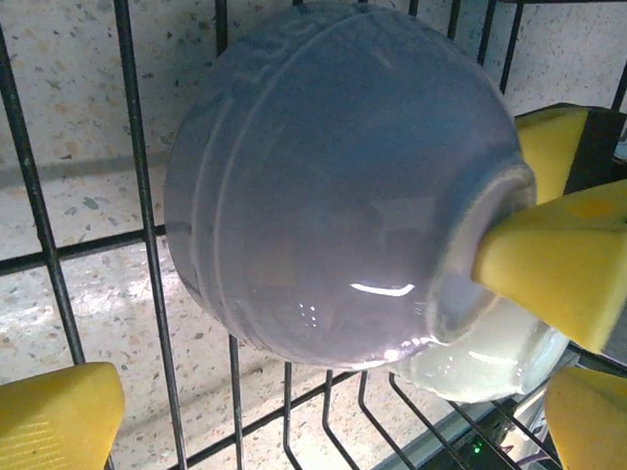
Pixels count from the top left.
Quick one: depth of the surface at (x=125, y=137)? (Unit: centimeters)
The camera is 13.5 centimeters from the surface at (x=125, y=137).

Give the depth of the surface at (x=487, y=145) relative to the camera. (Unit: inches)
Roughly 4.2 inches.

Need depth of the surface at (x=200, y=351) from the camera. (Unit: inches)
7.4 inches from the camera.

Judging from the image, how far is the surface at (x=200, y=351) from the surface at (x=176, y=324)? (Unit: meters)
That's roughly 0.021 meters.

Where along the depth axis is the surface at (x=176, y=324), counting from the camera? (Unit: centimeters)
It's about 17.4 centimeters away.

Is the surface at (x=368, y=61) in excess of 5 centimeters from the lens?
yes

